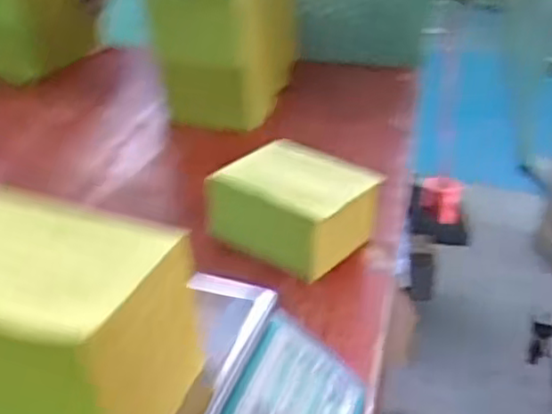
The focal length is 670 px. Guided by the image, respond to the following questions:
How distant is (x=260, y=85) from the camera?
1.44m

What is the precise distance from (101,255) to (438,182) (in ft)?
5.79

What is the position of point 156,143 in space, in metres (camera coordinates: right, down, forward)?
(-0.180, -0.095, 1.017)

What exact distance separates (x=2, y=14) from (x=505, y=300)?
1642mm

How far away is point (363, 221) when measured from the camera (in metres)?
0.79

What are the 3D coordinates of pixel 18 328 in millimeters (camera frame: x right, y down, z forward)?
(-139, 66, 365)

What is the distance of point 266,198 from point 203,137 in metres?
0.32

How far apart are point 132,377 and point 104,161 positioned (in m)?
0.66

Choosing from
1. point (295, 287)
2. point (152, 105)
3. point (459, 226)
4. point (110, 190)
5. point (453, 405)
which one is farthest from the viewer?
point (459, 226)

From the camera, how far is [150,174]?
94.9 cm

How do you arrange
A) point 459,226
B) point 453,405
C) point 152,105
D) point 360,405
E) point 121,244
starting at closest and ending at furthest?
point 121,244 < point 360,405 < point 152,105 < point 453,405 < point 459,226

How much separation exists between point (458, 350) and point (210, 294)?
158.0 centimetres

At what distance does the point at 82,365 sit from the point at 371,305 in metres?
0.43

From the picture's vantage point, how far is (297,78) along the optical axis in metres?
1.33

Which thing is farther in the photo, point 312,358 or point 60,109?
point 60,109

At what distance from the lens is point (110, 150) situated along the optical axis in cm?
103.1

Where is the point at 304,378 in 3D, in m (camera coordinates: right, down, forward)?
(0.024, 0.141, 0.549)

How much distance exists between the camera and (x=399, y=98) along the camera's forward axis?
1.44 meters

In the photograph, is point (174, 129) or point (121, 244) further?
point (174, 129)

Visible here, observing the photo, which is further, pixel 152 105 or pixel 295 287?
pixel 152 105

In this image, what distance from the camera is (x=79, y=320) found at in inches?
14.96

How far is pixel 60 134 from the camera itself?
1.09 m

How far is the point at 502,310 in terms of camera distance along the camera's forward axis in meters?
2.09
